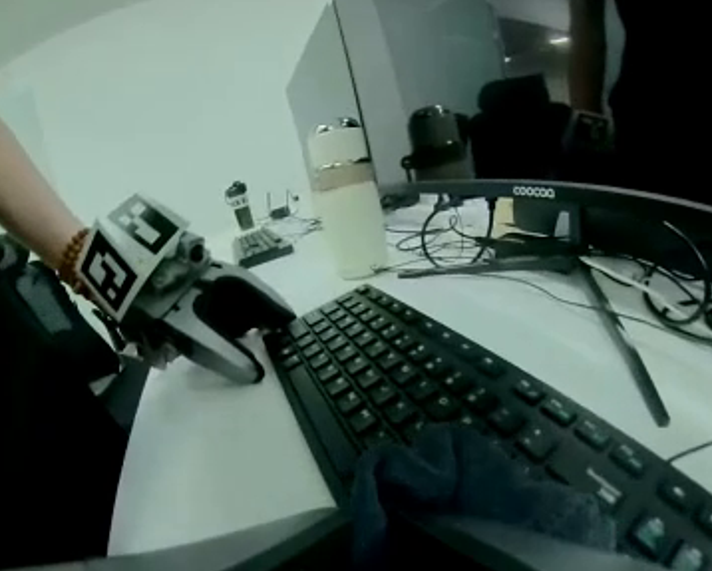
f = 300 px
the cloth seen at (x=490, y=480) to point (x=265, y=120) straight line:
1.881 meters
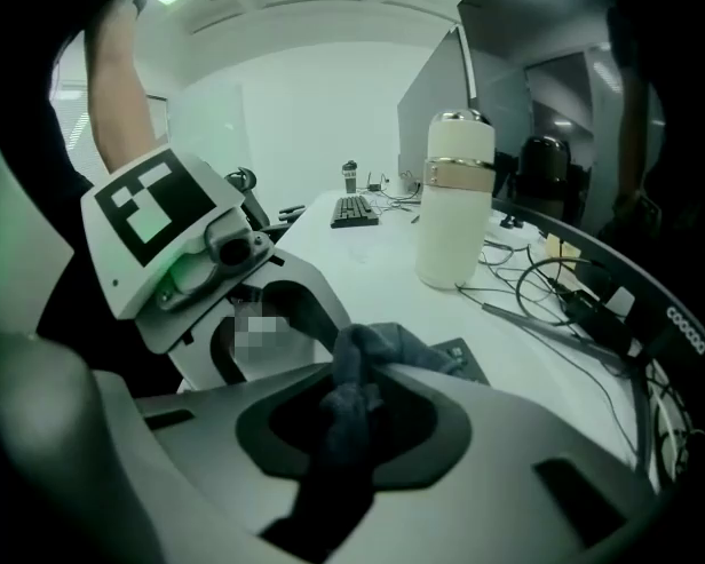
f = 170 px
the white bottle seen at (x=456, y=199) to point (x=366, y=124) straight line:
1.564 meters
